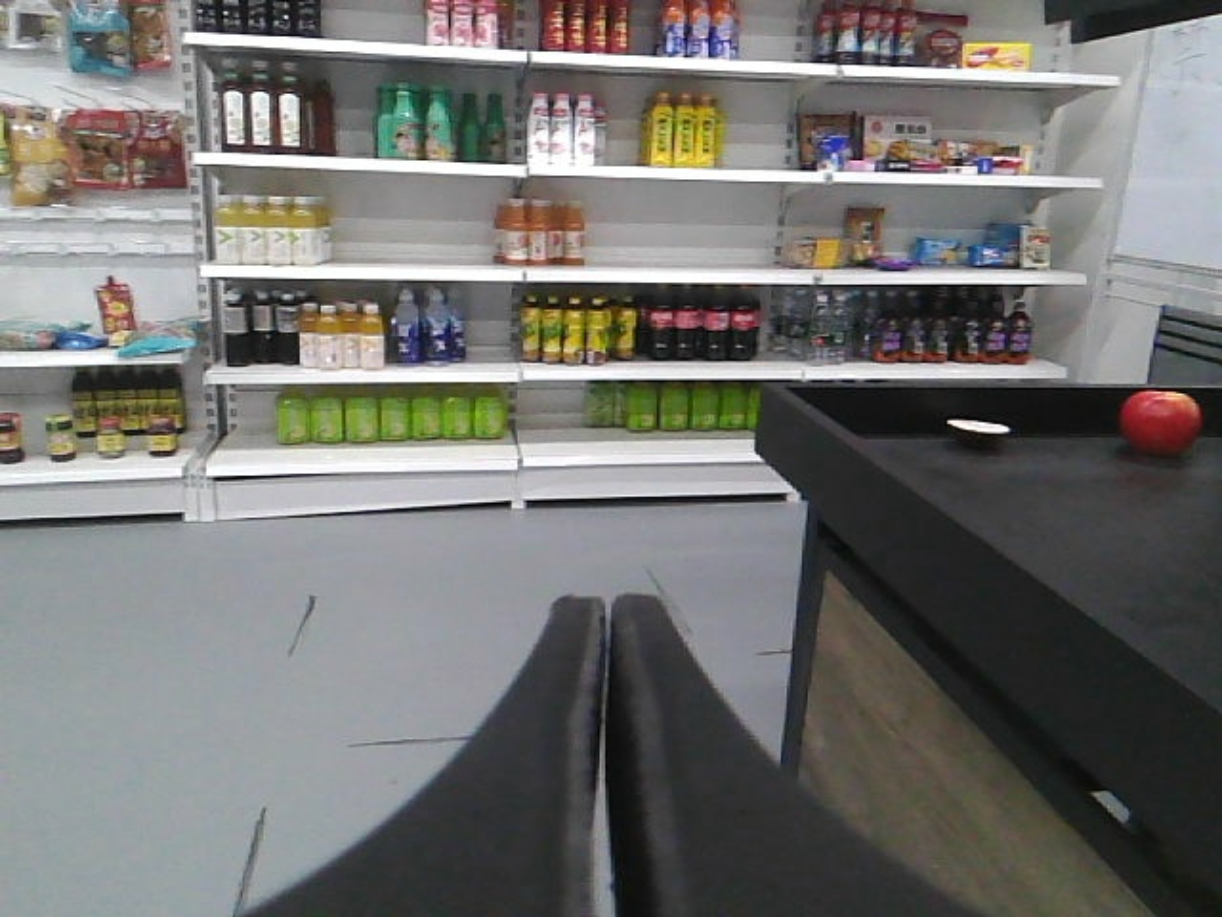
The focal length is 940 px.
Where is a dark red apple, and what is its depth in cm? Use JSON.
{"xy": [1159, 421], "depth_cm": 123.5}
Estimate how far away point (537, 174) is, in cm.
266.5
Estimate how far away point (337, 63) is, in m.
2.760
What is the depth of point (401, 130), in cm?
259.2
